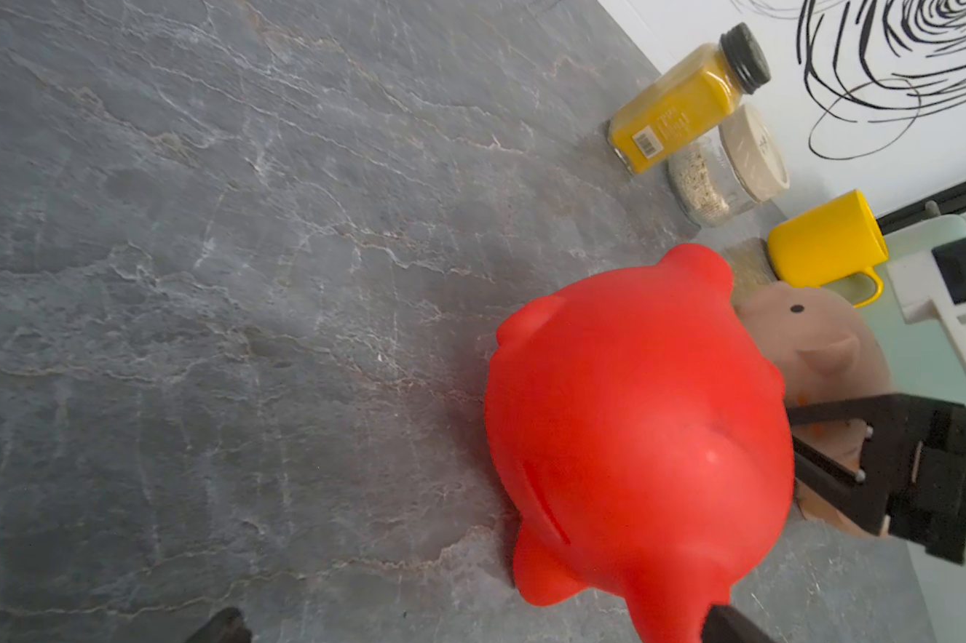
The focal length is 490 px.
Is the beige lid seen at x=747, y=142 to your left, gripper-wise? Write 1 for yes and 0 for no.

0

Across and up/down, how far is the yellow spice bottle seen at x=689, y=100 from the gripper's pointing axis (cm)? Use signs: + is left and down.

[-15.3, -7.2]

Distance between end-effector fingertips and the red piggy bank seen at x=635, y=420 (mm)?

73

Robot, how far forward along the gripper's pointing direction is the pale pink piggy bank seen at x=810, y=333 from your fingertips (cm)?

23.2

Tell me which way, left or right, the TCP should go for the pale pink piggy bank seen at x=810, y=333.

right

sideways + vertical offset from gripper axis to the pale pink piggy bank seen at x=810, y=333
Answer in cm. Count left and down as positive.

[-22.7, 5.9]

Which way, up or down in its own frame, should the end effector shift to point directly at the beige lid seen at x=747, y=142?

up

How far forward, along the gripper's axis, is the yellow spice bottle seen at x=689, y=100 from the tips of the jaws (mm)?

316

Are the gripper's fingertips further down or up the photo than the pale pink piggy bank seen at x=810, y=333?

down

